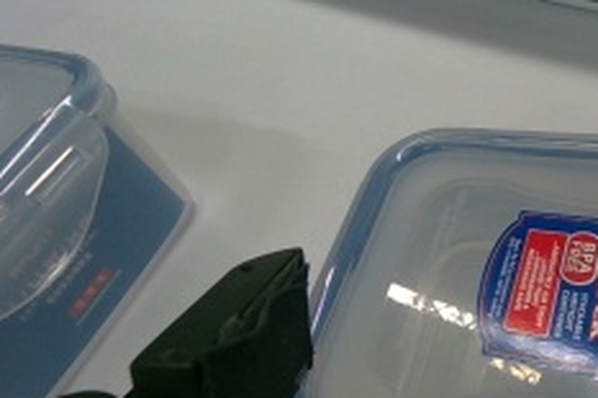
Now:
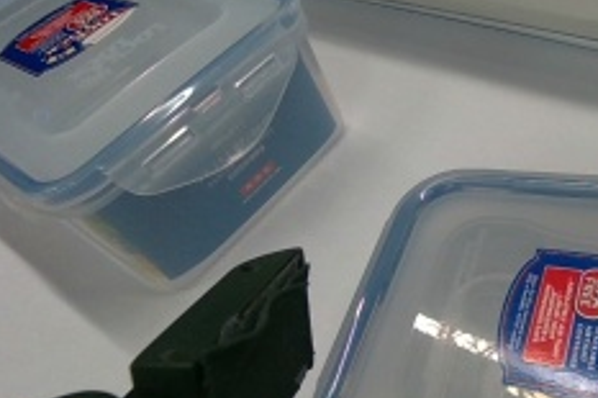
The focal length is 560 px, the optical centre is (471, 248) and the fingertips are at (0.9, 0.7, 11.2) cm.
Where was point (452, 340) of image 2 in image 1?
[429, 309]
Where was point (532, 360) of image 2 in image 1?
[514, 330]
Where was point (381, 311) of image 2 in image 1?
[352, 281]
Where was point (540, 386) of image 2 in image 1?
[523, 357]
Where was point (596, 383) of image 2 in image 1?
[582, 354]
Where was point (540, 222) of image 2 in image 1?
[524, 183]
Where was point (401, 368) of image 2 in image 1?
[375, 340]
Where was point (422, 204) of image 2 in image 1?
[398, 165]
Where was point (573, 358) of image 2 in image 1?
[558, 326]
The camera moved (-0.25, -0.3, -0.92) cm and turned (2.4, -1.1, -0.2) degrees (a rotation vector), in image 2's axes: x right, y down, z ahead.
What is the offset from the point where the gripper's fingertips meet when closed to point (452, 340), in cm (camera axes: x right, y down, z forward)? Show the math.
Same point in image 1: (429, 309)
Lens distortion: small
With the camera's turn undone = (429, 309) rotated by (-2.4, 1.1, 0.2) degrees = (439, 333)
Parallax in x = 439 - 452 = -13 px
Pixels from centre = 439 - 471 = -32 px
Depth = (focal length × move right - pixels from centre × move ahead) / parallax = (560 × (-0.25) - (-32) × (-0.92)) / (-13) = (-140 - 29.44) / (-13) = -169.44 / (-13) = 13.0 cm
Right of the camera = (x - centre x) × depth / focal length = (452 - 471) × 13.0 / 560 = -0.4 cm
Down from the camera = (y - centre y) × depth / focal length = (340 - 248) × 13.0 / 560 = 2.1 cm
From the fingertips = (right, down, depth) - fingertips = (-0.4, 2.1, 13.0) - (0.9, 0.7, 11.2) = (-1.3, 1.4, 1.8) cm
Is that point where the fingertips would close? no
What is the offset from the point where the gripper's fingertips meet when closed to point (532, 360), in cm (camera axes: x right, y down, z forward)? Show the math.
Same point in image 1: (514, 330)
Lens distortion: small
With the camera's turn undone = (514, 330) rotated by (-2.4, 1.1, 0.2) degrees = (525, 354)
Parallax in x = 525 - 532 = -7 px, too small to triangulate
Depth by eye ≈ 12.4 cm
Right of the camera = (x - centre x) × depth / focal length = (532 - 471) × 12.4 / 560 = 1.4 cm
Down from the camera = (y - centre y) × depth / focal length = (360 - 248) × 12.4 / 560 = 2.5 cm
From the fingertips = (right, down, depth) - fingertips = (1.4, 2.5, 12.4) - (0.9, 0.7, 11.2) = (0.5, 1.8, 1.2) cm
Is that point where the fingertips would close? no
